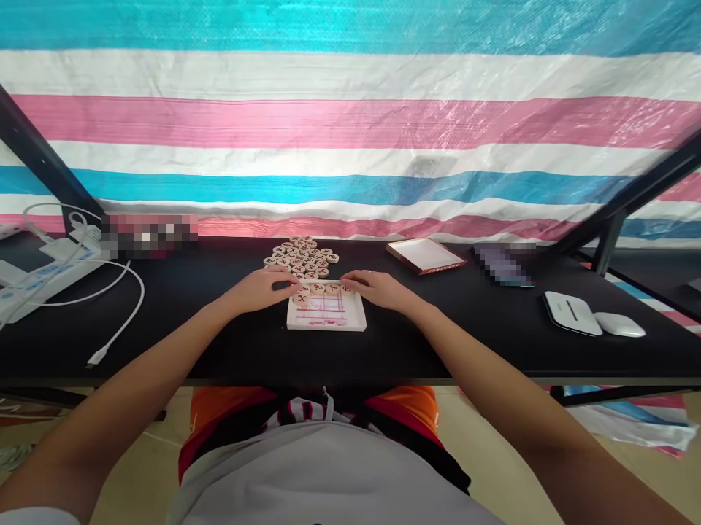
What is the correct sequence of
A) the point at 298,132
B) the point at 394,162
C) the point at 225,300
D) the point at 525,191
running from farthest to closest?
1. the point at 525,191
2. the point at 394,162
3. the point at 298,132
4. the point at 225,300

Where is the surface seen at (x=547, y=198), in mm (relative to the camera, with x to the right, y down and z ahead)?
(378, -166, 533)

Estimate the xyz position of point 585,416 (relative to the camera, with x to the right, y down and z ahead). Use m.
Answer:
(0.836, 0.742, 1.007)

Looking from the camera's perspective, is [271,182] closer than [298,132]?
No

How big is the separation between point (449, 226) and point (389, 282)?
332 millimetres

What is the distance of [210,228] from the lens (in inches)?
19.83

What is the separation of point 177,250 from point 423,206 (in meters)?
0.565

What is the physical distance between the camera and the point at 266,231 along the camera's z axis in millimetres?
531

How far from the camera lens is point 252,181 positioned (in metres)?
0.389

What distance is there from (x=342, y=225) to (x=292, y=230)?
12.3 cm

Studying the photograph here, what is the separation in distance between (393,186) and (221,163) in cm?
29.8

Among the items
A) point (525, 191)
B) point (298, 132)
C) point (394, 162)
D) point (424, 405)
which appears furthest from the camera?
point (525, 191)

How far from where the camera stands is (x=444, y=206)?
0.526 metres

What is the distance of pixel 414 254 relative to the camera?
52.9cm

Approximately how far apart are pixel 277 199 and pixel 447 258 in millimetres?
398

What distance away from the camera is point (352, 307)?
39.7 cm

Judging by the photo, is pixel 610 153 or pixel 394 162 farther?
pixel 610 153

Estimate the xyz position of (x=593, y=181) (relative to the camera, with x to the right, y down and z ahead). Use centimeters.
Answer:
(43.6, -19.7, 51.4)

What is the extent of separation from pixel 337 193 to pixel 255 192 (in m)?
0.158

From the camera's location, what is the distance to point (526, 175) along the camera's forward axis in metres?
0.485

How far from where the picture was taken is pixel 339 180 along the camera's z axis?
0.418 meters

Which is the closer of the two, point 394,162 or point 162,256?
point 394,162

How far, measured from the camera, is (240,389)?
1.252 feet
